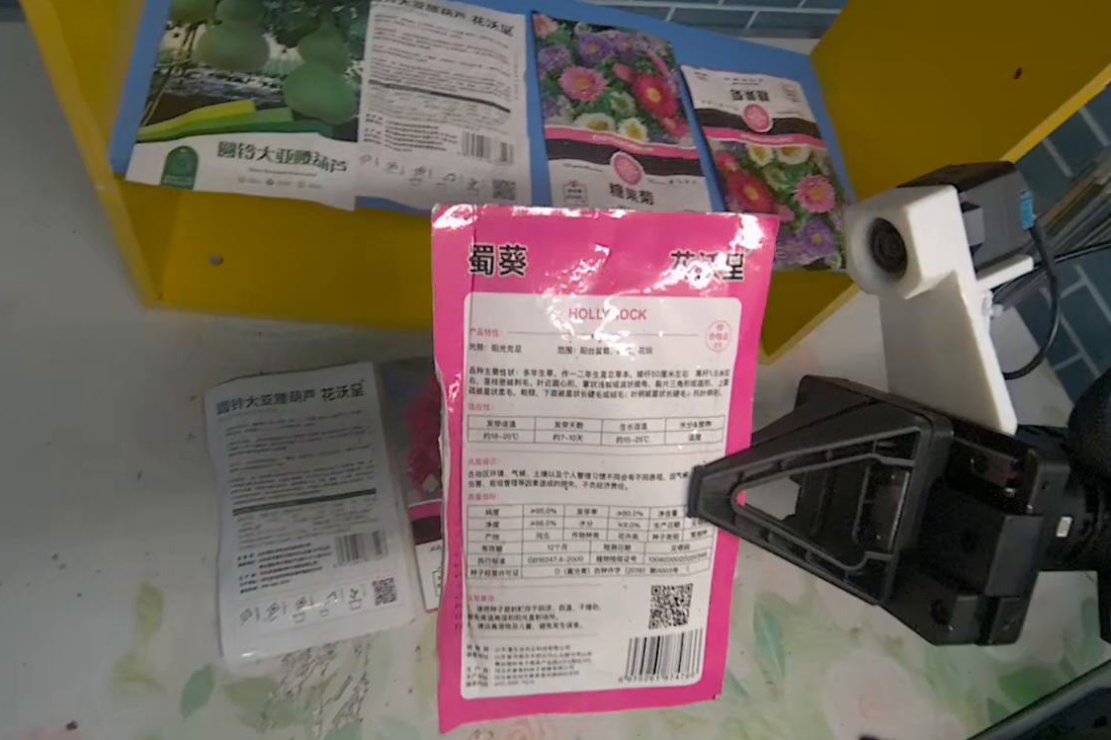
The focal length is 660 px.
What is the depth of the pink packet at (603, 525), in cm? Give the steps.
Actual size ≈ 17.0 cm
Edge pixels: (603, 209), (603, 710)
Size in pixels = 710 - 209 = 501 px
Distance = focal length · actual size / size in pixels = 660 · 17.0 / 501 = 22.4 cm
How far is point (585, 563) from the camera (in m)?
0.233
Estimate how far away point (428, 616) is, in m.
0.434
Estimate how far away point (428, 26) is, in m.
0.441
